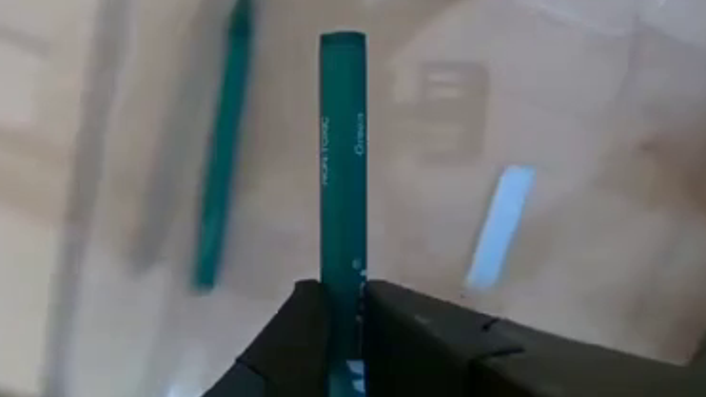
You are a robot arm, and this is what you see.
<question>So which is further, the point at [577, 189] or the green pen at [339, 200]?</question>
<answer>The point at [577, 189]</answer>
<question>So which is further, the point at [649, 329] or the point at [368, 8]?</question>
<answer>The point at [649, 329]</answer>
